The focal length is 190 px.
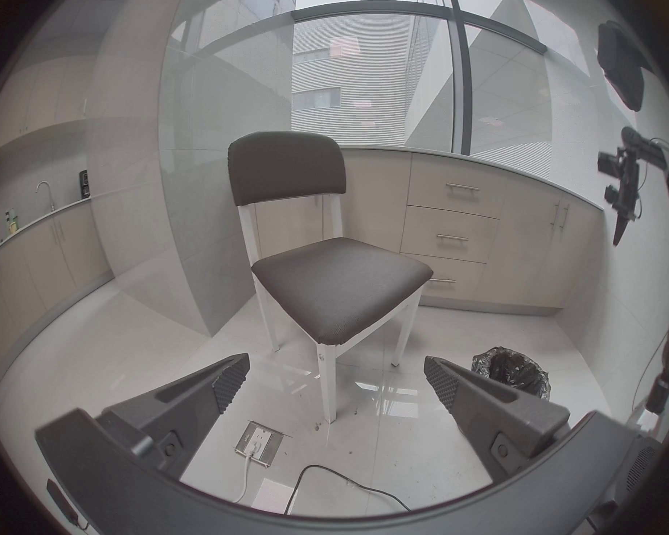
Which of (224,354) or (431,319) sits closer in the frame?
(224,354)

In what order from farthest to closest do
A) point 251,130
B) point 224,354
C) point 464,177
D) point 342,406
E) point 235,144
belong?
point 251,130 → point 224,354 → point 464,177 → point 342,406 → point 235,144

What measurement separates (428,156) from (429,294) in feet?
2.191

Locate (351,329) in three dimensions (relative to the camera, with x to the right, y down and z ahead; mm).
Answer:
(27, 101, 296)

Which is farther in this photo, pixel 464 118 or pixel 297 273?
pixel 464 118

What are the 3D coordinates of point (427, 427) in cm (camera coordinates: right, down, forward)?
(30.5, 52.0, 45.8)

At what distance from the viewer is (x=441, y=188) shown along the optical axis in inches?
27.02

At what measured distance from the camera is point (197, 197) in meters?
0.598

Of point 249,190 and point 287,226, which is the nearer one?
point 249,190

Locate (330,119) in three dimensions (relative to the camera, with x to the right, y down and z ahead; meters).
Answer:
(-0.027, -1.037, 1.103)

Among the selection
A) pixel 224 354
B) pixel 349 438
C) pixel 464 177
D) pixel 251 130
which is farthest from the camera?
pixel 251 130

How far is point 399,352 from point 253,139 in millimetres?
828

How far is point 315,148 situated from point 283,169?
0.453 feet

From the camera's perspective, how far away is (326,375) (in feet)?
1.137

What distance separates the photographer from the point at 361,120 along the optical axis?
106.4 cm

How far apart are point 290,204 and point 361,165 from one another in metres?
0.387

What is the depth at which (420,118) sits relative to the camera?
0.930m

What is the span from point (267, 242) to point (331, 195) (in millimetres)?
511

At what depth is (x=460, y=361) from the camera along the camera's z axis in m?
0.678

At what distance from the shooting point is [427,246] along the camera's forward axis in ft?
2.677

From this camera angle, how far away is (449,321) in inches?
35.60

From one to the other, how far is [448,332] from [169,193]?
1.320 m

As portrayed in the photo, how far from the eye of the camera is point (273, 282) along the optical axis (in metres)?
0.417
